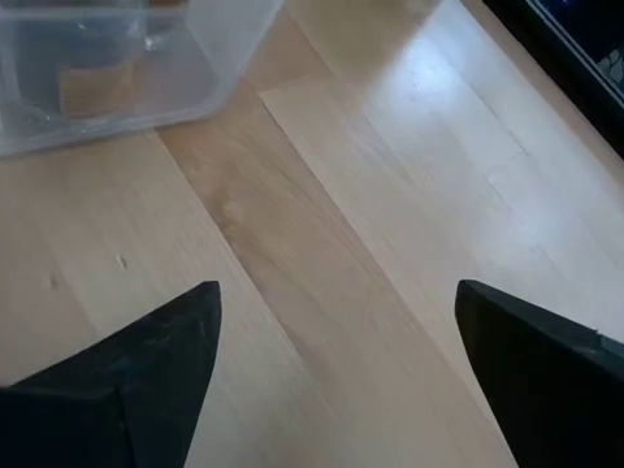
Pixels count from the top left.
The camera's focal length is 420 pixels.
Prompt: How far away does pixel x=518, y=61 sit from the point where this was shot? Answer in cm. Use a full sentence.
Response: The camera sees pixel x=518, y=61 at a depth of 29.8 centimeters.

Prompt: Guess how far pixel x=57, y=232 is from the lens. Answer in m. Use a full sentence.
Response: The z-distance from the camera to pixel x=57, y=232 is 0.116 meters.

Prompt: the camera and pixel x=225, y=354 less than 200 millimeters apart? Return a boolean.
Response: true

